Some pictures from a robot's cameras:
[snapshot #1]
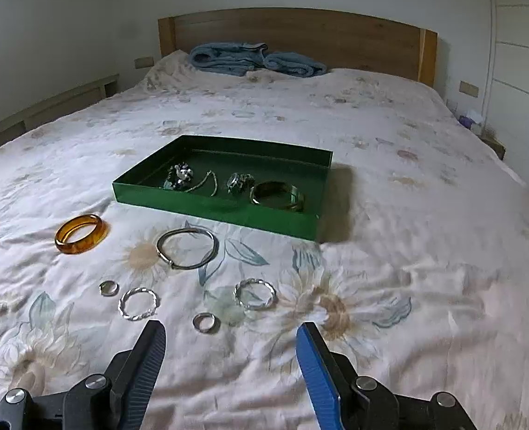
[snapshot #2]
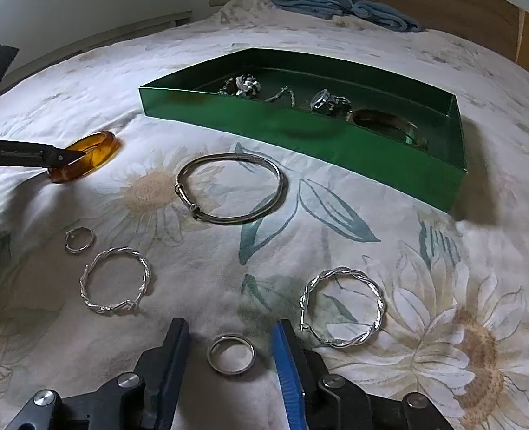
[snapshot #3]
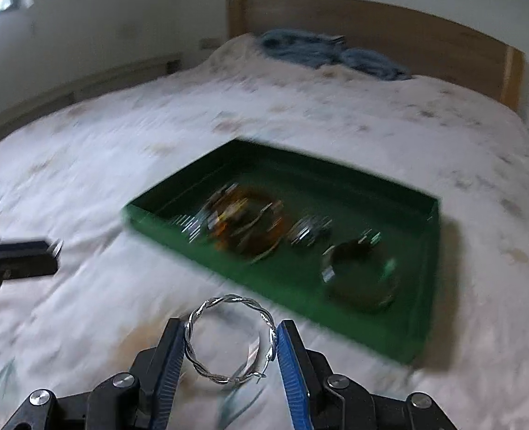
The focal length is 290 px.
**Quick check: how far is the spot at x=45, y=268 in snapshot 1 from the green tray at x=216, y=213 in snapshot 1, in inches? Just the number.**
9.2

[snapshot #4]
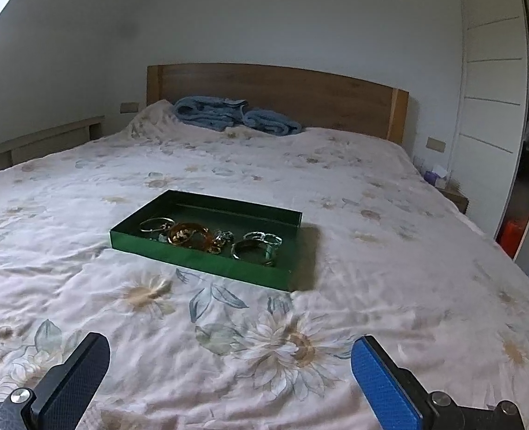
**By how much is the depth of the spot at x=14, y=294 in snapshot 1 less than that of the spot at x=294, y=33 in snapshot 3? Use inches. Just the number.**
40.0

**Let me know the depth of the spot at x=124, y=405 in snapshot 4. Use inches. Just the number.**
7.7

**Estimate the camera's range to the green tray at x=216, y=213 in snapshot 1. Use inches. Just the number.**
14.0

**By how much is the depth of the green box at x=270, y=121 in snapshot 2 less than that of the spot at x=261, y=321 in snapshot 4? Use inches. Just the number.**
4.8

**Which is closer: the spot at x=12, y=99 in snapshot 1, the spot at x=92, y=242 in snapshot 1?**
spot at x=92, y=242 in snapshot 1

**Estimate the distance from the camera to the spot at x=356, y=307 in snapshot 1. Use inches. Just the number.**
9.9

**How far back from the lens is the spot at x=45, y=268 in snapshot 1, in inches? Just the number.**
11.0

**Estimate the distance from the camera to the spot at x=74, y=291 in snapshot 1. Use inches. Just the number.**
9.9

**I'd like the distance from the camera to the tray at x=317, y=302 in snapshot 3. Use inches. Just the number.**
7.5

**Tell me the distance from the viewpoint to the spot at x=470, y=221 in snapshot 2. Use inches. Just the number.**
6.2

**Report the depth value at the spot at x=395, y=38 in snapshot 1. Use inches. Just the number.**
56.7

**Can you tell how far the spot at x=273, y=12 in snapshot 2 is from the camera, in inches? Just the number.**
46.4

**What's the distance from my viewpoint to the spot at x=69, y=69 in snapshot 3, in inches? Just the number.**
45.4

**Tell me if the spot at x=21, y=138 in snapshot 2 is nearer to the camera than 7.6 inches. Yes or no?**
No

